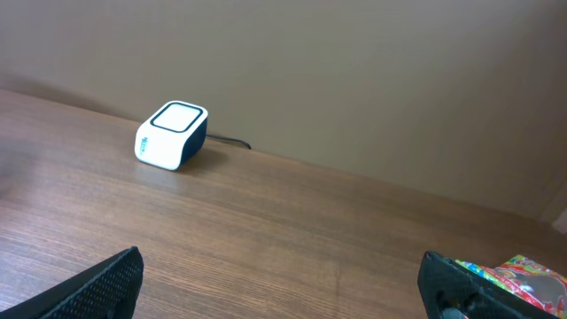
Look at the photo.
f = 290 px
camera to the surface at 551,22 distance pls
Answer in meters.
0.463

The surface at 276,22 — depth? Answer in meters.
0.531

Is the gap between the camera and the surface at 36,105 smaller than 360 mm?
no

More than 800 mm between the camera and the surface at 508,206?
no

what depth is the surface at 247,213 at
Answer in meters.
0.433

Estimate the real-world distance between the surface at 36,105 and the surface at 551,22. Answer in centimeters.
98.8

